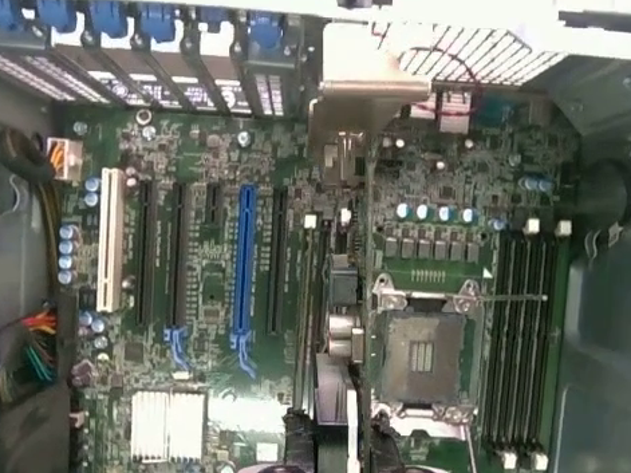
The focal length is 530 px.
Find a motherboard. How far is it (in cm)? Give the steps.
Position in the image: (194, 260)
Edges: (81, 312), (555, 310)
Apparent size = √((555 - 81)² + (312 - 310)²) = 474 px
True size ≈ 29.9 cm
Depth = focal length · true size / apparent size = 530 · 29.9 / 474 = 33.4 cm
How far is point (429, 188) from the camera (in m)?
0.331
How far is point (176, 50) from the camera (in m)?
0.217
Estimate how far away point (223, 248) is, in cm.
32.9
